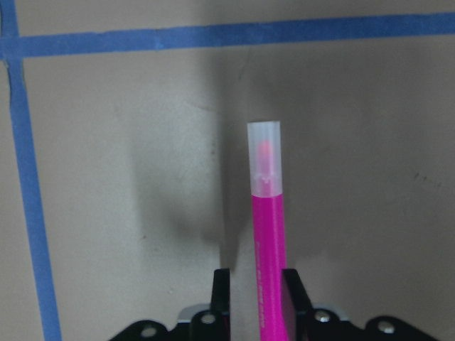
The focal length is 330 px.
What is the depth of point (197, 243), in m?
0.176
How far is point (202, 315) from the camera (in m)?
0.114
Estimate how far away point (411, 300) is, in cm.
18.0
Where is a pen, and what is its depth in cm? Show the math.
Pixel: (264, 143)
Endpoints: (254, 232), (284, 230)
Apparent size = √((284 - 254)² + (232 - 230)²) = 30 px
Real size ≈ 1.5 cm
Depth = focal length · real size / apparent size = 330 · 1.5 / 30 = 16.5 cm
